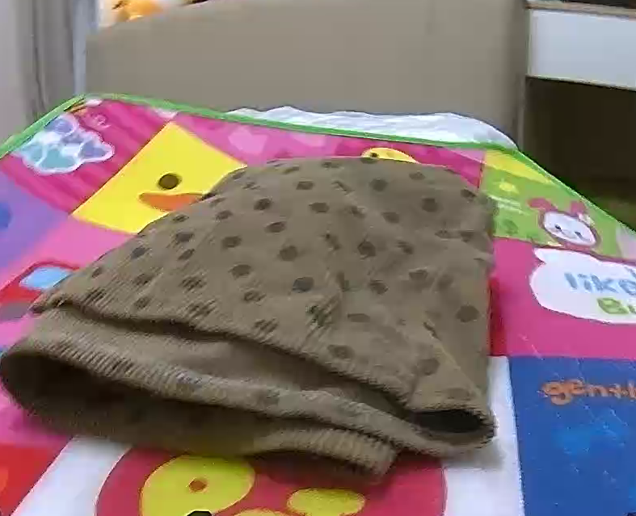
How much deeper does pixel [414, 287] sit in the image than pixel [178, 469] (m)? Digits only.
0.063
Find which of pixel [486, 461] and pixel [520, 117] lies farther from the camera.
pixel [520, 117]
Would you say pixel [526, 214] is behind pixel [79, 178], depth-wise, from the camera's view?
Yes.
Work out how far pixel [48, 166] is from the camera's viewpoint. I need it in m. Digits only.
0.564
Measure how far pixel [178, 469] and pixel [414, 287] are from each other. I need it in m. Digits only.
0.137
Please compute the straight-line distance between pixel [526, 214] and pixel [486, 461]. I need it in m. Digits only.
0.569
